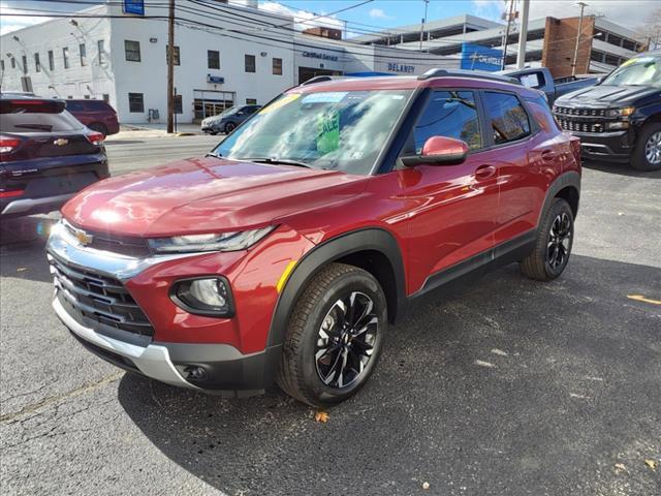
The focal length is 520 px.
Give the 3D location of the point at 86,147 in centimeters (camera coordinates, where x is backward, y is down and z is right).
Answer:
(-600, -117, -284)

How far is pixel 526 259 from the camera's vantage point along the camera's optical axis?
4664mm

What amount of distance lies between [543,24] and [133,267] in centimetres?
7583

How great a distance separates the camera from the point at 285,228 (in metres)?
2.41

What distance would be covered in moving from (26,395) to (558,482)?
2.88m

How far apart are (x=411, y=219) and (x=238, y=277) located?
1.22 m

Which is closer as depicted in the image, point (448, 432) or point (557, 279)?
point (448, 432)

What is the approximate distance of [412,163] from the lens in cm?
302

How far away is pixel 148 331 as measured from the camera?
7.75 ft

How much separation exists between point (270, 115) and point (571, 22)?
241 ft

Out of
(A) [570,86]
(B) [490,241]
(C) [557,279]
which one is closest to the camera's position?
(B) [490,241]

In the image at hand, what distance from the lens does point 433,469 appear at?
7.83 feet

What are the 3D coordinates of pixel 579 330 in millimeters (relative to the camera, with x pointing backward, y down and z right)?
(-3844, 612, 1858)

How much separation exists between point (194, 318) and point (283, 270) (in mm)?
448

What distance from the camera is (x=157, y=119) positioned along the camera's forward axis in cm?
3700

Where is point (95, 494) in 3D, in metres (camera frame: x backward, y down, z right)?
(-2.24, 1.07, -1.02)

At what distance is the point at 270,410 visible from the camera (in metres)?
2.85

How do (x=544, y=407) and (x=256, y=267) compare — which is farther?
(x=544, y=407)

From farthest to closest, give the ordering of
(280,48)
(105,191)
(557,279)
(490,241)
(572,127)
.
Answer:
(280,48), (572,127), (557,279), (490,241), (105,191)

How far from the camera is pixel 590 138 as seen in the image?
9648mm

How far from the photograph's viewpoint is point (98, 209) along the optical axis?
8.66ft

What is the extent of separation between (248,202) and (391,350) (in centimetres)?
164

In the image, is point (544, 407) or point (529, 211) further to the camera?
point (529, 211)
